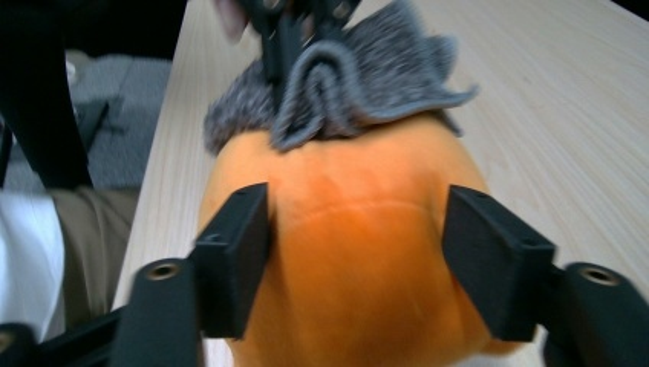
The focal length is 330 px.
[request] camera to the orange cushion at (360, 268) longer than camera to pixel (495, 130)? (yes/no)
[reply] No.
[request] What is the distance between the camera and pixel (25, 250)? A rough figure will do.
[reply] About 0.25 m from the camera.
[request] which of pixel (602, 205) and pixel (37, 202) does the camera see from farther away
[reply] It's pixel (37, 202).
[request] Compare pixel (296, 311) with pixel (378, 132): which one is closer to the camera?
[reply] The nearer one is pixel (296, 311).
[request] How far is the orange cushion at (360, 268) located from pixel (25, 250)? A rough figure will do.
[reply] Around 0.28 m.
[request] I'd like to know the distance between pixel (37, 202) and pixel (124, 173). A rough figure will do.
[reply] roughly 0.91 m
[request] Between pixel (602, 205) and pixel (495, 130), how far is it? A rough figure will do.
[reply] They're about 0.09 m apart.
